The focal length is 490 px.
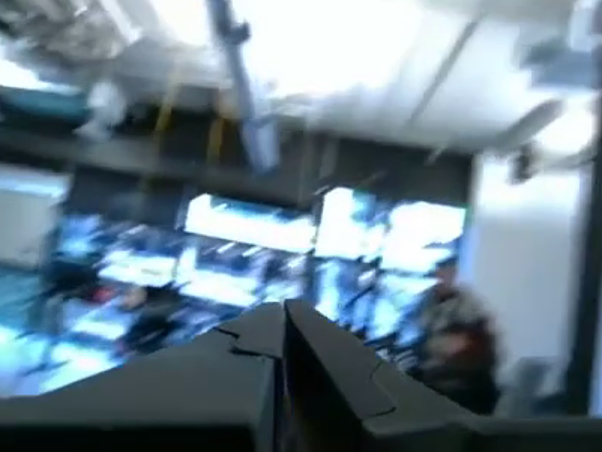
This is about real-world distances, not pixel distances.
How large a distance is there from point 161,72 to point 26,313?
2619 millimetres

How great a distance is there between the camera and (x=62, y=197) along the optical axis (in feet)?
15.220

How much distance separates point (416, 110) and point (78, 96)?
128.39 inches

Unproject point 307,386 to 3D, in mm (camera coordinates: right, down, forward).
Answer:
(1, 27, 82)

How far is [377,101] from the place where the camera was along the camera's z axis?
4234mm

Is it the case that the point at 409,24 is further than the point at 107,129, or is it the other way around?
the point at 107,129

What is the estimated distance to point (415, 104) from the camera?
423.2 centimetres

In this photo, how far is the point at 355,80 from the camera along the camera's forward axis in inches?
155.57

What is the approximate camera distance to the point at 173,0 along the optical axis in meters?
3.304

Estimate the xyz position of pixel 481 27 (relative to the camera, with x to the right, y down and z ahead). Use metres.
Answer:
(1.101, -1.229, 3.205)

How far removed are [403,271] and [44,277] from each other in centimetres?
344.3

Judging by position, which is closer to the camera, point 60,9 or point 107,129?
point 60,9

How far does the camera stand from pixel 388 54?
358.2 cm

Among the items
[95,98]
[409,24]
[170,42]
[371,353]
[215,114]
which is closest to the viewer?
[371,353]

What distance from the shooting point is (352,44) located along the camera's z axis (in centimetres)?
349.5

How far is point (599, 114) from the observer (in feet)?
2.645

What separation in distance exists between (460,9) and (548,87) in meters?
0.735

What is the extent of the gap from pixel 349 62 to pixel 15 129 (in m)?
3.478

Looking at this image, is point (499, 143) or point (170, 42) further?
point (499, 143)

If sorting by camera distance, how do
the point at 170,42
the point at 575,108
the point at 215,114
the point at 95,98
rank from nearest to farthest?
the point at 170,42, the point at 575,108, the point at 95,98, the point at 215,114

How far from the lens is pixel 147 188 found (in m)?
4.751

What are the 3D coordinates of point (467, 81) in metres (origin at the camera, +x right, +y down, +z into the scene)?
(1.225, -1.076, 3.844)

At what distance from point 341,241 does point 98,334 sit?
2.448 meters
